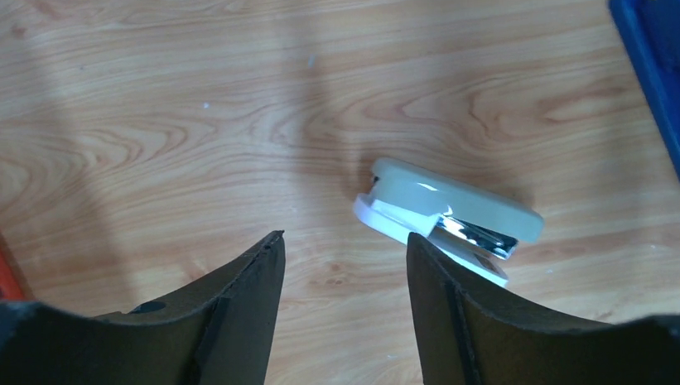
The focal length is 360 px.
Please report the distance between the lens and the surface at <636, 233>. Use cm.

22.9 centimetres

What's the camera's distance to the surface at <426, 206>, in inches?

7.7 inches

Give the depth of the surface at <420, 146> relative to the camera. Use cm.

21.3 centimetres

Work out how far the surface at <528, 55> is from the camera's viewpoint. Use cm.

19.6 centimetres

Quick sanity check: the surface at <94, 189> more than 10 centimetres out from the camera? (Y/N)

Y

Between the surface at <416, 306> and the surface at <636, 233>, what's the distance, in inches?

7.9 inches

